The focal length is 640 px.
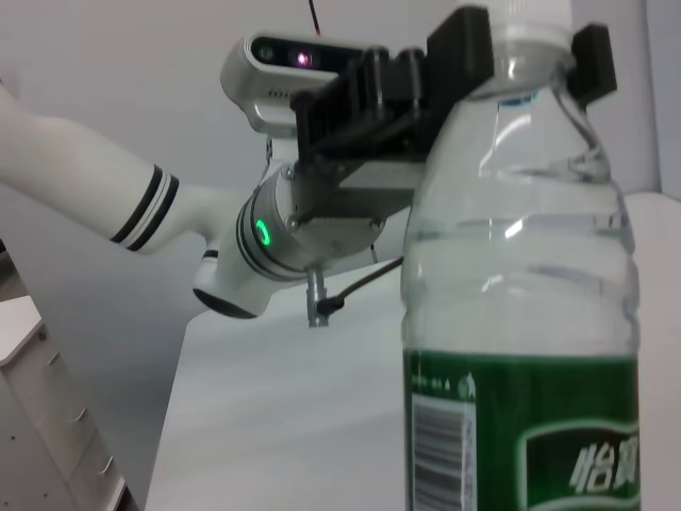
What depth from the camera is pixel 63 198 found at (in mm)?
360

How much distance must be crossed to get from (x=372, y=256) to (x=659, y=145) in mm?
363

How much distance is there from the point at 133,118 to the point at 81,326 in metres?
0.255

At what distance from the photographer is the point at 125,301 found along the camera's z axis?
0.766 meters

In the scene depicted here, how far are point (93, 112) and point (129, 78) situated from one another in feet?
0.176

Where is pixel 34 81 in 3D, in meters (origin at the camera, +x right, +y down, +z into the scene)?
(-0.323, -0.181, 0.671)

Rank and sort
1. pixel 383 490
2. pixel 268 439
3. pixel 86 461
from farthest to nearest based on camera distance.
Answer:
pixel 86 461 → pixel 268 439 → pixel 383 490

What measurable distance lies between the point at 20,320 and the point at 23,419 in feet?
0.867

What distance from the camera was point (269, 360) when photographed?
0.634 metres

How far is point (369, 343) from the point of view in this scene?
2.031ft

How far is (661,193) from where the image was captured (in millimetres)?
794

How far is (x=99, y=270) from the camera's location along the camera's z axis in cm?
74.8

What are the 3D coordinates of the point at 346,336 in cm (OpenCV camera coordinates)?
(-0.2, 8.0, 64.0)

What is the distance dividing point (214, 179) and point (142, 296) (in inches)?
6.55

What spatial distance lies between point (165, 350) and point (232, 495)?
358mm

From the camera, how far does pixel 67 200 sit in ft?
1.183

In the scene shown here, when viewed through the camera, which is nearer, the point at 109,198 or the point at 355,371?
the point at 109,198

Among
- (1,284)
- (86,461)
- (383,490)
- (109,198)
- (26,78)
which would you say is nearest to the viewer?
(109,198)

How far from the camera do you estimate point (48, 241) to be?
727mm

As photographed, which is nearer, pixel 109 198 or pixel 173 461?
pixel 109 198

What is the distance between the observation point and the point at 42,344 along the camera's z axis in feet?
4.930

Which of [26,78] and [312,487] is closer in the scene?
[312,487]

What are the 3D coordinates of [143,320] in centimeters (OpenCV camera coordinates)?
(-24.6, 7.7, 77.7)
